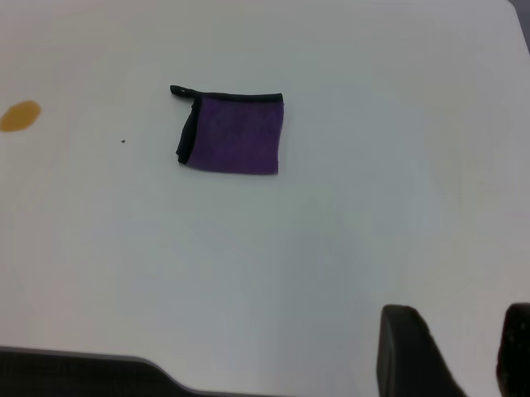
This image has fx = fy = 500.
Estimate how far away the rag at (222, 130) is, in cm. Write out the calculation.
Real size ≈ 11.2 cm
Edges: (183, 127), (280, 135)
Size in the image = √((280 - 183)² + (135 - 127)²) = 97 px
Distance = focal length · real size / size in the image = 500 · 11.2 / 97 = 57.7 cm
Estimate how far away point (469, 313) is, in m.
0.48
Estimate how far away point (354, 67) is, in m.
0.65
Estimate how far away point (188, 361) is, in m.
0.46
